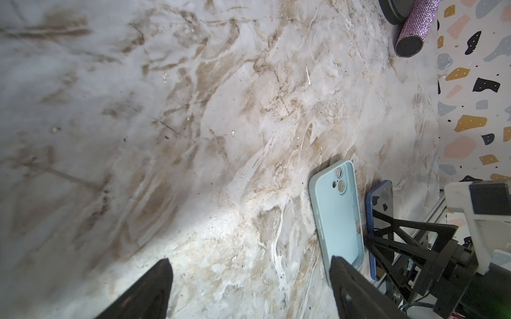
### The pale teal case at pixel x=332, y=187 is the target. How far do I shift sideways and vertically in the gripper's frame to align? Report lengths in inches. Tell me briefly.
Go 4.1 in to the right and 1.3 in down.

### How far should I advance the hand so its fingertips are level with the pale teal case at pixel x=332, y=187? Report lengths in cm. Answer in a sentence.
The gripper's remaining advance to be level with the pale teal case at pixel x=332, y=187 is 12.7 cm.

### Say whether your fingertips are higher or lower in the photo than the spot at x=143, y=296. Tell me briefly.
The fingertips are higher in the photo.

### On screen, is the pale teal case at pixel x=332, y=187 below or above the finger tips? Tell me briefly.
The pale teal case at pixel x=332, y=187 appears above the finger tips in the frame.

